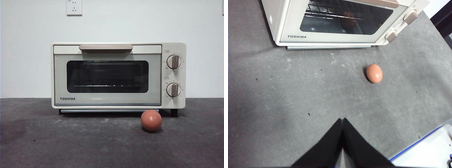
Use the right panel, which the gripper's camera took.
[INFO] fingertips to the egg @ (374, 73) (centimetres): 35
